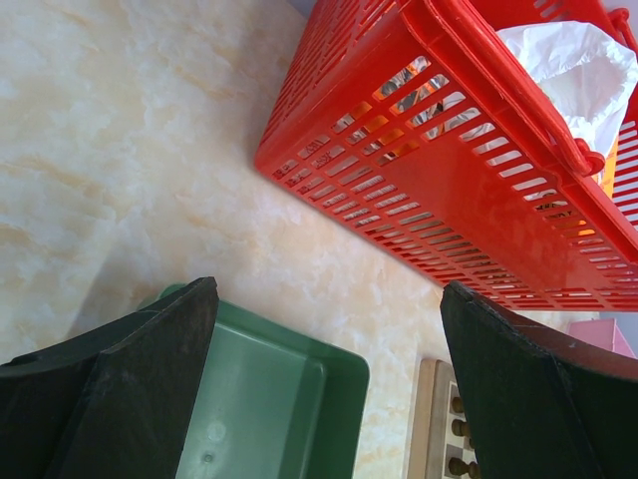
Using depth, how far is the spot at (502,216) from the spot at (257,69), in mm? 282 millimetres
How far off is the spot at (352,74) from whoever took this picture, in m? 0.229 metres
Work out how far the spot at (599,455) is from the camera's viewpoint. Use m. 0.064 metres
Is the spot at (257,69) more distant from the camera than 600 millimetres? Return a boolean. False
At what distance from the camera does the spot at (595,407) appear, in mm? 62 millimetres
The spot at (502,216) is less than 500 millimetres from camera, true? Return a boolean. True
